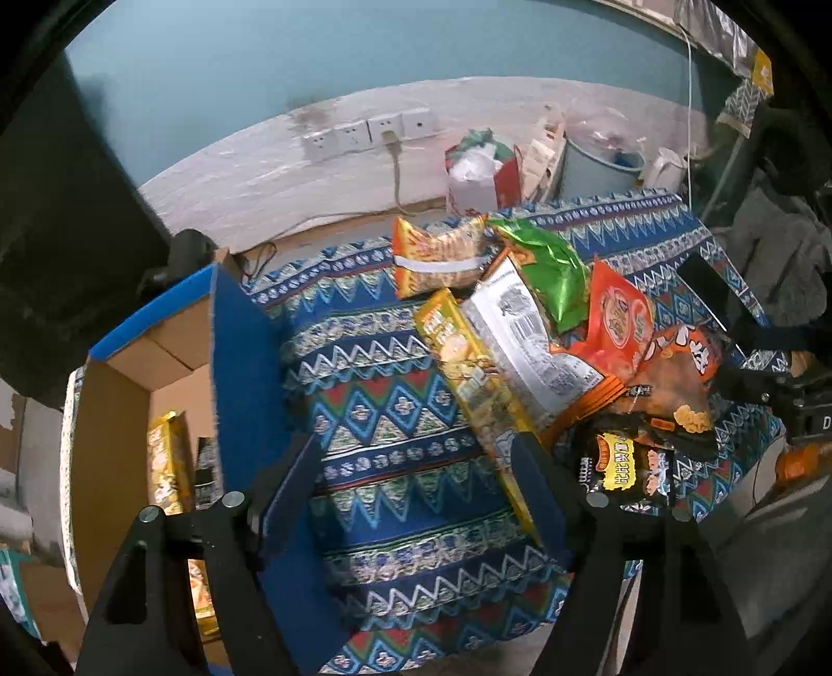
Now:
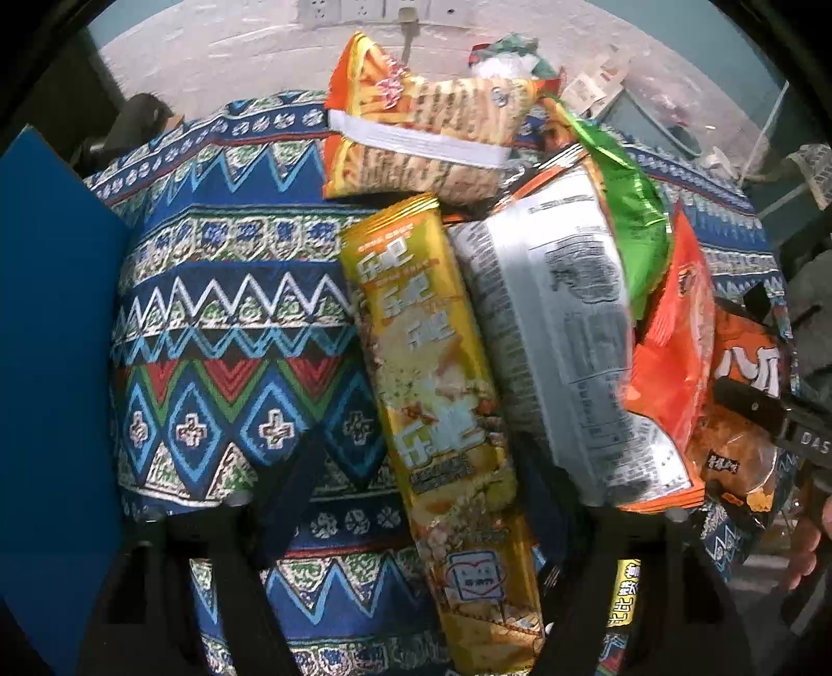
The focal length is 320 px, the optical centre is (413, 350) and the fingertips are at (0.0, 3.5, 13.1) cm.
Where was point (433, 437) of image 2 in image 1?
[471, 384]
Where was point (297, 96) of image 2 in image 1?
[363, 243]
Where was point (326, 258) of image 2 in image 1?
[409, 328]
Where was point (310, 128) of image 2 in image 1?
[378, 262]
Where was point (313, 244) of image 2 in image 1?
[401, 322]
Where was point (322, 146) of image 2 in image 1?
[389, 272]
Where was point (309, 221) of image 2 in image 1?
[395, 312]
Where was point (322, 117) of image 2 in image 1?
[382, 255]
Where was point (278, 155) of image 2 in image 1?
[366, 279]
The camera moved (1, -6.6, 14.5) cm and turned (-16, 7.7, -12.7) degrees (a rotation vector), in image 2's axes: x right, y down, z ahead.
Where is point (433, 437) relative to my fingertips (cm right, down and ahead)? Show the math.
In image 1: (471, 384)
Lens distortion: small
With the camera's turn undone = (471, 384) rotated by (16, -7.7, 12.7) degrees = (429, 302)
Parallax in y = 302 − 437 = -135 px
Pixels from centre = 302 − 350 = -48 px
Depth = (focal length × move down − pixels from centre × move ahead) / parallax = (320 × (-6.6) − (-48) × 14.5) / (-135) = (-2112 − (-696)) / (-135) = -1416 / (-135) = 10.5 cm
Right of the camera = (x − centre x) × depth / focal length = (433 − 413) × 10.5 / 320 = 0.7 cm
Down from the camera = (y − centre y) × depth / focal length = (437 − 350) × 10.5 / 320 = 2.9 cm
Offset = (right, down, depth) − fingertips = (0.7, 2.9, 10.5) − (0.0, 3.5, 13.1) = (0.7, -0.6, -2.6) cm
Between the fingers? maybe
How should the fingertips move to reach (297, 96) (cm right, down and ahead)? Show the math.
In image 1: (363, 243)
Lens distortion: too large to triangulate
Depth by eye ≈ 13.7 cm
Right of the camera ≈ -7.0 cm
Down from the camera ≈ -15.3 cm
Offset = (right, down, depth) − fingertips = (-7.0, -15.3, 13.7) − (0.0, 3.5, 13.1) = (-7.0, -18.8, 0.6) cm
Between the fingers? no
